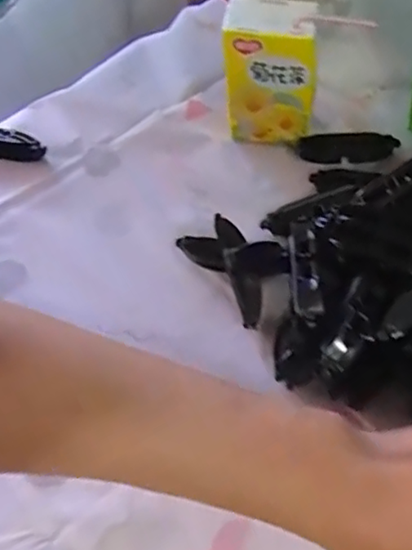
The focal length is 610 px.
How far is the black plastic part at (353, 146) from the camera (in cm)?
49.6
